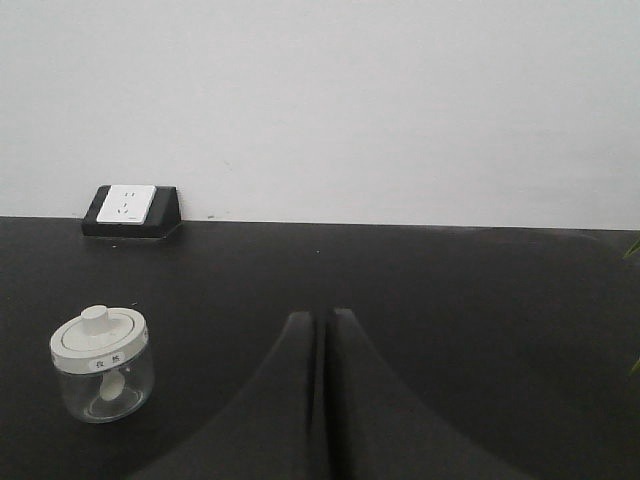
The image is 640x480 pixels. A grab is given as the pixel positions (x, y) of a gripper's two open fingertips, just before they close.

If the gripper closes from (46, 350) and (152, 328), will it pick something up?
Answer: Yes

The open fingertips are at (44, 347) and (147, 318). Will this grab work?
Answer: Yes

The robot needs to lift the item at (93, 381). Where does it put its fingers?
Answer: [[45, 357], [152, 328]]

